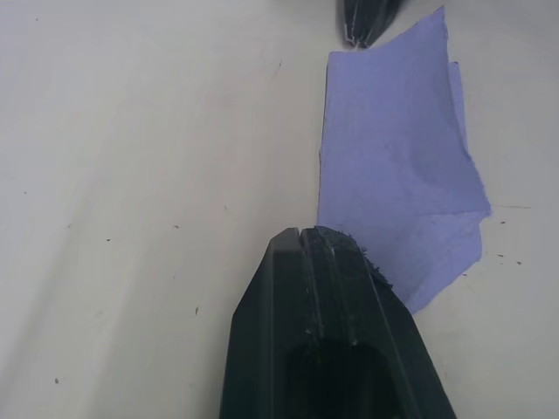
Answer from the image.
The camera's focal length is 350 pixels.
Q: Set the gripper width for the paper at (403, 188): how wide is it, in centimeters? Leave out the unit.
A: 4.5
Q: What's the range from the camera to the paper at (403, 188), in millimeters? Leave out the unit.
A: 102
